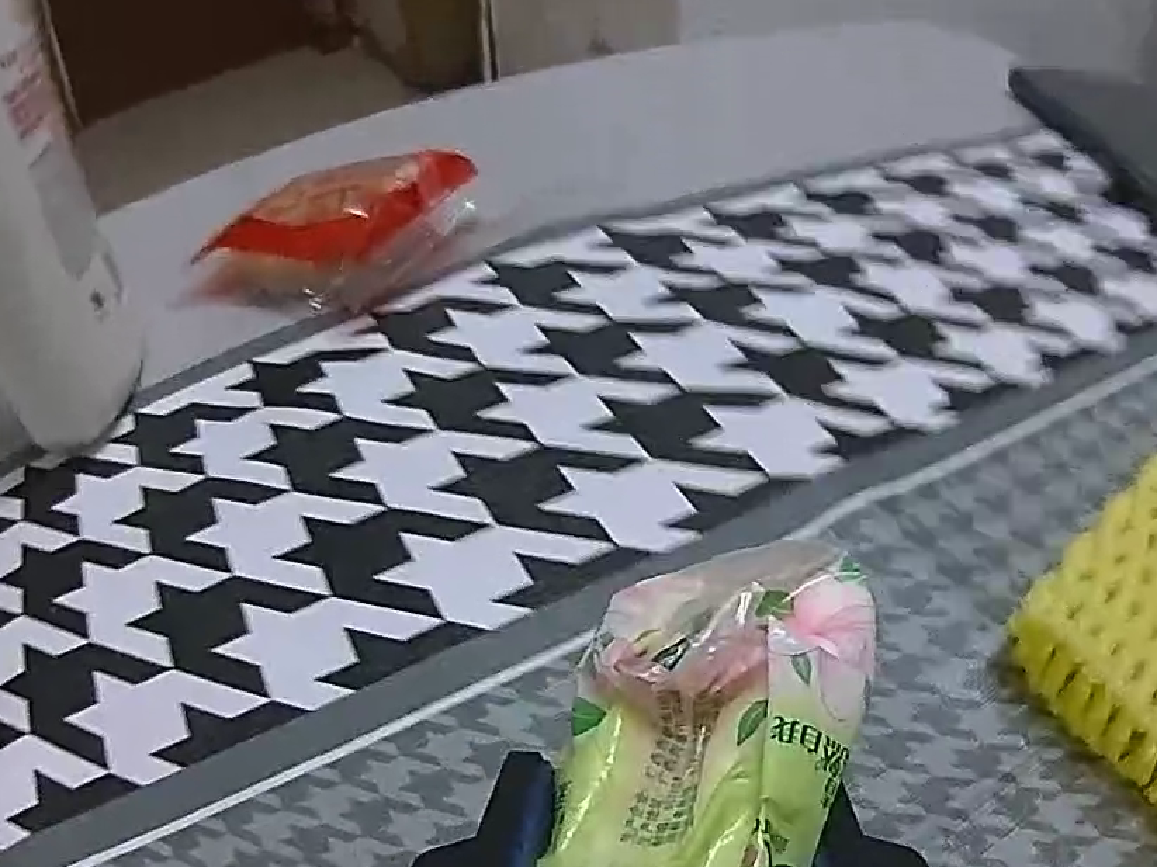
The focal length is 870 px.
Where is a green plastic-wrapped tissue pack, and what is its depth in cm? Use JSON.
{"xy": [724, 679], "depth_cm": 10.5}
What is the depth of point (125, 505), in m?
0.18
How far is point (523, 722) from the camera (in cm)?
14.2
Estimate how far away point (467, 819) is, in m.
0.13
